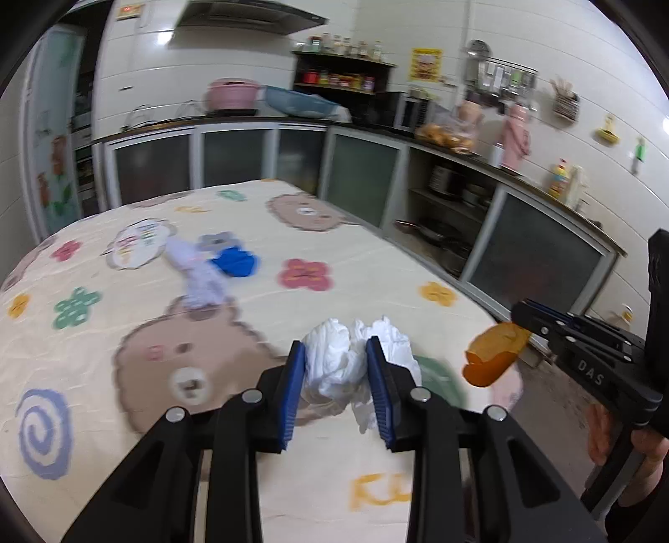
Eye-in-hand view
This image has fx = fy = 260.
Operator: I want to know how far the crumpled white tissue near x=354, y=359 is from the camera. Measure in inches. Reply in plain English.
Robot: Relative to the camera, the crumpled white tissue near x=354, y=359 sits at a depth of 4.6in.
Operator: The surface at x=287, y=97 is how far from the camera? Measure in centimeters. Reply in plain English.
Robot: Relative to the camera, the surface at x=287, y=97 sits at a depth of 125.6cm.
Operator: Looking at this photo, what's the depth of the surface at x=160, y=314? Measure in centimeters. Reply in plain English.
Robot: From where the picture was taken, the surface at x=160, y=314 is about 26.6cm away.
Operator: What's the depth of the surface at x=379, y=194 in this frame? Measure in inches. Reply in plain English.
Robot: The camera sees the surface at x=379, y=194 at a depth of 55.4in.
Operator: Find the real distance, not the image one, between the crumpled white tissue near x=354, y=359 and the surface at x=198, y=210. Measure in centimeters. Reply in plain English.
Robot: The crumpled white tissue near x=354, y=359 and the surface at x=198, y=210 sit about 55.3cm from each other.
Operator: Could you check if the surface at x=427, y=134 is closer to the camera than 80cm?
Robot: no
